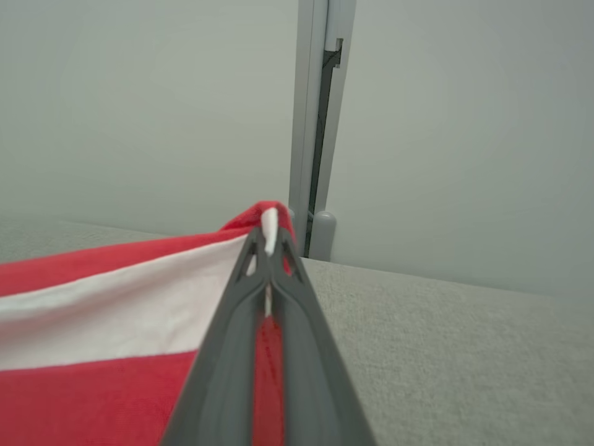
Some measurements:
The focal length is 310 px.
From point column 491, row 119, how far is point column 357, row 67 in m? 0.191 m
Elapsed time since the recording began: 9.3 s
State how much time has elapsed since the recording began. 9.3 seconds have elapsed since the recording began.
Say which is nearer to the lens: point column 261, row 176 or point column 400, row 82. Point column 400, row 82
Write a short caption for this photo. Gripper holding striped cloth
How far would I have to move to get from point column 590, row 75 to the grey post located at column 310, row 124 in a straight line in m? 0.347 m
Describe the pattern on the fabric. The fabric has broad red and white stripes.
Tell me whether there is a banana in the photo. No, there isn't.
